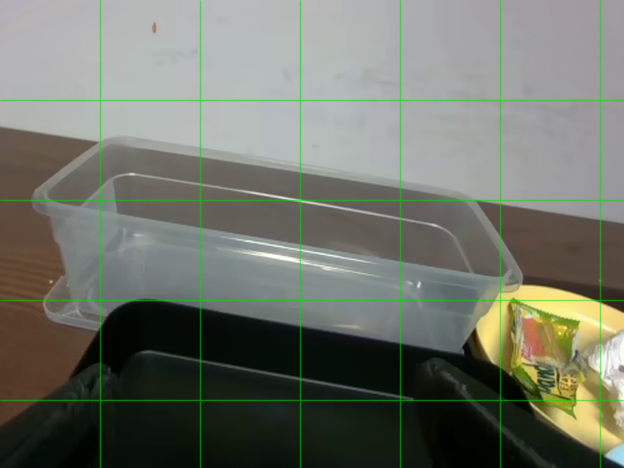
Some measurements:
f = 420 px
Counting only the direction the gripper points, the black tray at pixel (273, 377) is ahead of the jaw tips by 154 mm.
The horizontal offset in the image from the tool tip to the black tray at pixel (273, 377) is 8 mm to the right.
